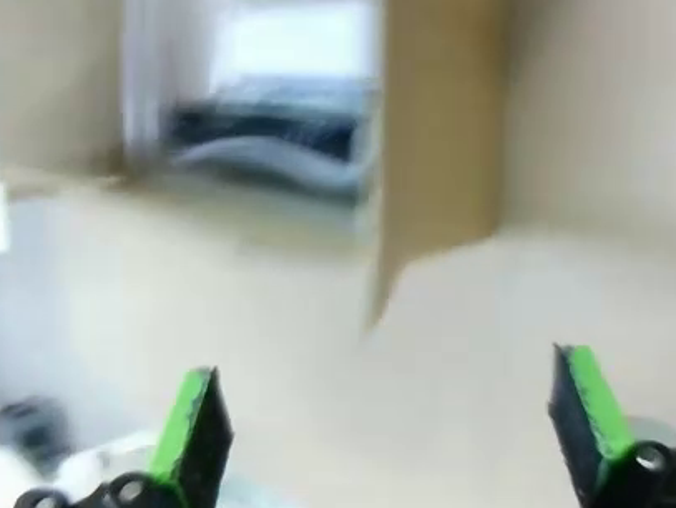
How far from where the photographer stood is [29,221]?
317.3 centimetres

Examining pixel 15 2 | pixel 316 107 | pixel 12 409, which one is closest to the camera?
pixel 316 107

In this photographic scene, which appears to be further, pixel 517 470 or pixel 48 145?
pixel 48 145

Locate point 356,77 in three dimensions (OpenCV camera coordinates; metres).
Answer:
(0.011, -0.112, 0.373)

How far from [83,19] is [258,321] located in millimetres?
358

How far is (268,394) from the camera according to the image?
0.63 metres

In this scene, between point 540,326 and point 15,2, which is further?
point 15,2

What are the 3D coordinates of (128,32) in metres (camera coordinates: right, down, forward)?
(-0.221, -0.229, 0.578)

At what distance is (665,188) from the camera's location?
32.6cm

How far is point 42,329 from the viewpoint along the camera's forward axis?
10.858ft

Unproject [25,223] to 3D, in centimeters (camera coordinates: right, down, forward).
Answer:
(-183.2, -16.7, 322.9)

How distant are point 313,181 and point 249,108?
7.8 cm

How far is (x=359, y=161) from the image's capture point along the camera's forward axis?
378 millimetres

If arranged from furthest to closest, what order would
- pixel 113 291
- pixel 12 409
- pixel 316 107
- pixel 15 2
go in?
1. pixel 12 409
2. pixel 113 291
3. pixel 15 2
4. pixel 316 107

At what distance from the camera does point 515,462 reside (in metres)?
0.43

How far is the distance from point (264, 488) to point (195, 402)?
0.59 metres

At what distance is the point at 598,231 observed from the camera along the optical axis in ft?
1.19

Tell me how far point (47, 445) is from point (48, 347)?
677mm

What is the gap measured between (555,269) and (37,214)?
3238 mm

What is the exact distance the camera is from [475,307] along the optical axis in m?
0.44

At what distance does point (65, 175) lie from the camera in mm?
566

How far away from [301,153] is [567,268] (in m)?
0.19

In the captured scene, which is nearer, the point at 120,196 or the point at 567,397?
the point at 567,397
